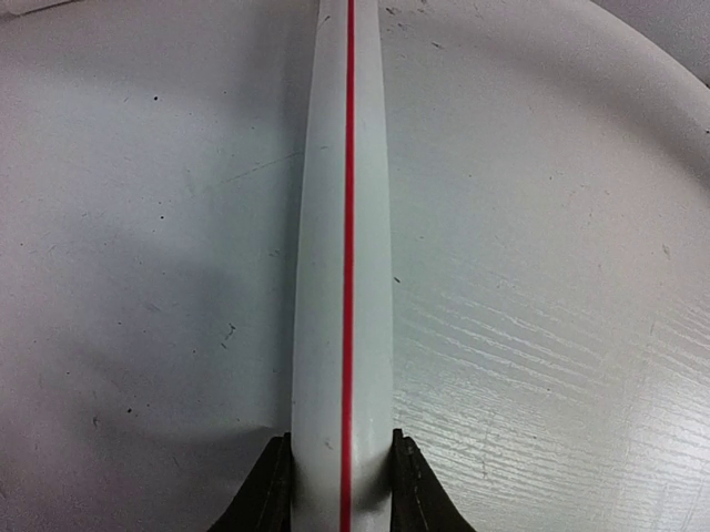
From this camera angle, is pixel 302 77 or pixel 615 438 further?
pixel 302 77

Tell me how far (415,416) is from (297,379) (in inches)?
1.51

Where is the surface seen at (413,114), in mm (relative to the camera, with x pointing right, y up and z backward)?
(27, 57, -140)

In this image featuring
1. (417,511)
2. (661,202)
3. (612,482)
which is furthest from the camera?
(661,202)

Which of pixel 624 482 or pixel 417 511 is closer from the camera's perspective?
pixel 417 511

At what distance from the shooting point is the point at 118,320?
0.102m

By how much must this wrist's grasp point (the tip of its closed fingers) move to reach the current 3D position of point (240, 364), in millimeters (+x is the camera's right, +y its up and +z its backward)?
(-31, 21, -10)

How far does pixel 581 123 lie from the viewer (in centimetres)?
15.4

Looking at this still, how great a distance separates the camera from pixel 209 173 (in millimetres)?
122

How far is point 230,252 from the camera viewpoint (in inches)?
4.48

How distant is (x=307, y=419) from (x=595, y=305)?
112 millimetres

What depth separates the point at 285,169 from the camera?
12.6cm

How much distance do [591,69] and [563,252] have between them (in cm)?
13.8

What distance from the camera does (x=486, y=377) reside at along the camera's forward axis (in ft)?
0.358

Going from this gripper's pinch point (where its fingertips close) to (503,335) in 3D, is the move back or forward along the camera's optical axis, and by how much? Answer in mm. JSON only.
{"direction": "forward", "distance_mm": 21}

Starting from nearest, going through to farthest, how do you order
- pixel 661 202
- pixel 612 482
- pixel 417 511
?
pixel 417 511
pixel 612 482
pixel 661 202

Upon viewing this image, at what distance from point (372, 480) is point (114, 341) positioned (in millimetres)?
85

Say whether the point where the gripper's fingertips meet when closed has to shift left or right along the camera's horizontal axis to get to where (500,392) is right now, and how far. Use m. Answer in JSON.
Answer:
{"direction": "right", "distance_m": 0.049}

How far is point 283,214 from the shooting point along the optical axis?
0.120 meters

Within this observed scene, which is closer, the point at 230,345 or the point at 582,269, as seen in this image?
the point at 230,345

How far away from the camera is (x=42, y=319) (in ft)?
0.323

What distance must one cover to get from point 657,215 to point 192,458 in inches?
8.62

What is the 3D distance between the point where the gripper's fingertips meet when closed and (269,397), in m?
0.026

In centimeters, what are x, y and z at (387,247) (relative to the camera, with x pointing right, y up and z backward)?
(1.2, 0.3, -10.6)

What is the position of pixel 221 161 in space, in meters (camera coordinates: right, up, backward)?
(-0.043, 0.034, -0.124)

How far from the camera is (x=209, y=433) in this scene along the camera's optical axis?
0.095 meters

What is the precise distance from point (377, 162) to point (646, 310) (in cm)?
12.8
